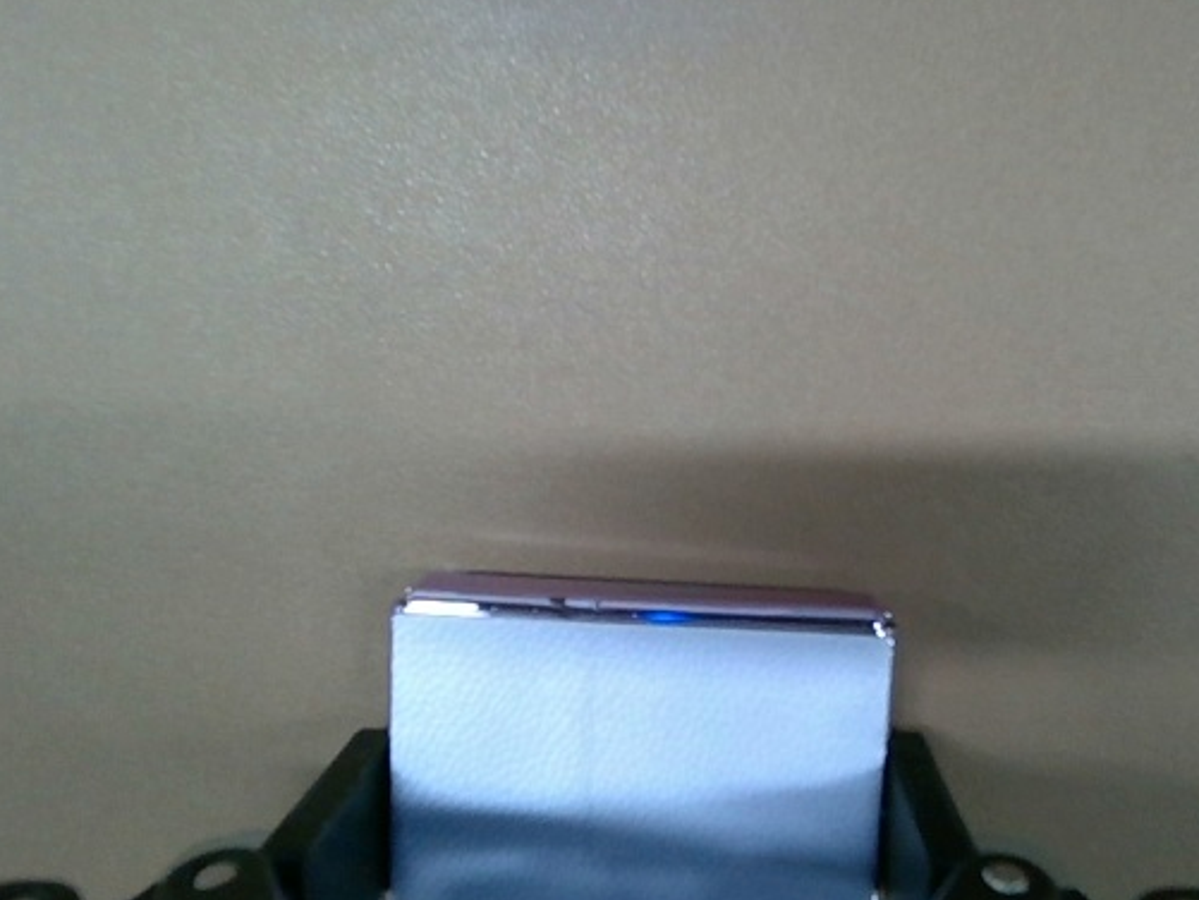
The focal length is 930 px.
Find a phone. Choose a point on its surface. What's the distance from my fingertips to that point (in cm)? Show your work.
Where the fingertips would meet: pixel (648, 767), depth ≈ 16.4 cm
Phone: pixel (637, 767), depth ≈ 13.7 cm
Ahead = object depth - fingertip depth = 13.7 - 16.4 = -2.7 cm
Right of the fingertips ≈ 0.0 cm
Down from the fingertips ≈ -1.0 cm
Distance = √(ahead² + right² + down²) = √((-2.7)² + 0.0² + (-1.0)²) = 2.9 cm
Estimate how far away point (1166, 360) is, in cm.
14.4
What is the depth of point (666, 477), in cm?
15.0
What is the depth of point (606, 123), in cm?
14.7
